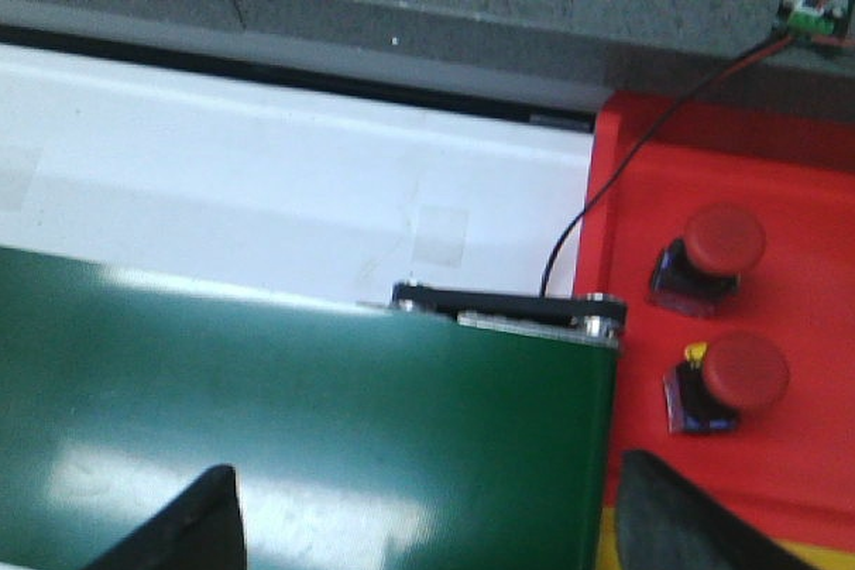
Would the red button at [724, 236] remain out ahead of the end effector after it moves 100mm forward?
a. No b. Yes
b.
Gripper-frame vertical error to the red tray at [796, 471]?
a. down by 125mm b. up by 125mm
a.
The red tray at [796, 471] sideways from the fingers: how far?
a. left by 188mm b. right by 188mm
b.
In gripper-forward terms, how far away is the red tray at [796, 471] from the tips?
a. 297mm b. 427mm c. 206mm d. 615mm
c.
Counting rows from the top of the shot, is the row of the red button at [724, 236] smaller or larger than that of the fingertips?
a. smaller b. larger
a.
